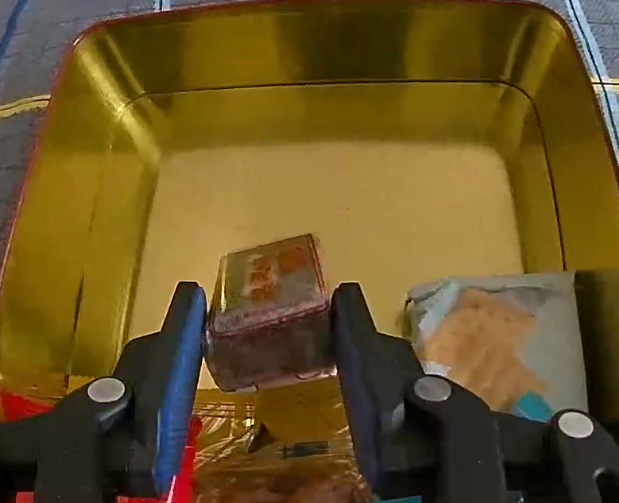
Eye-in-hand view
[INFO] straight-line distance the surface at [170, 426] to the surface at [378, 121]: 5.6 inches.
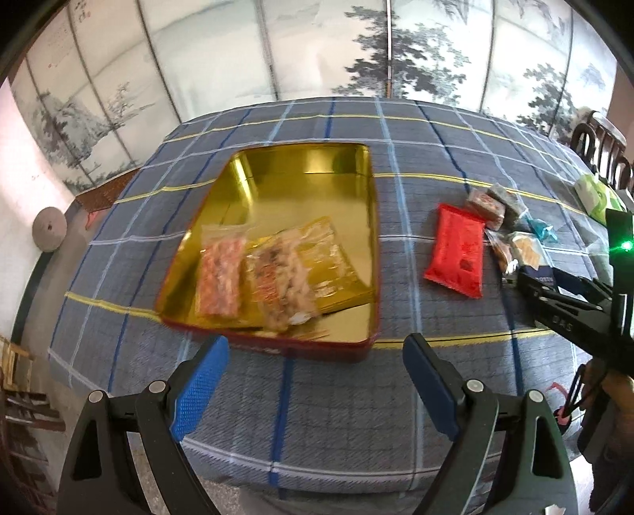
[INFO] straight-line distance the surface at [493, 118] to the surface at [287, 382]: 29.9 inches.
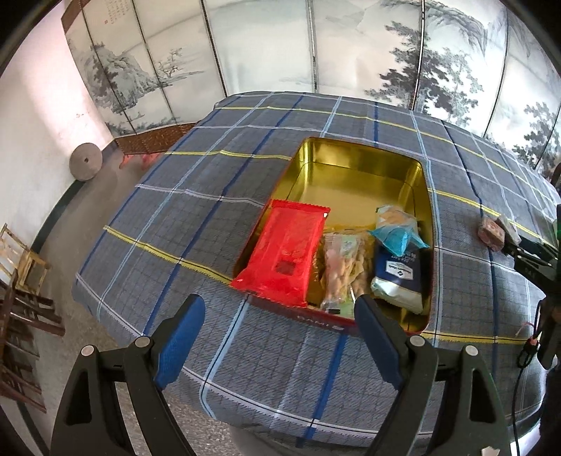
[INFO] straight-line distance the surface at [299, 129] to the surface at [181, 112]: 48.4 inches.
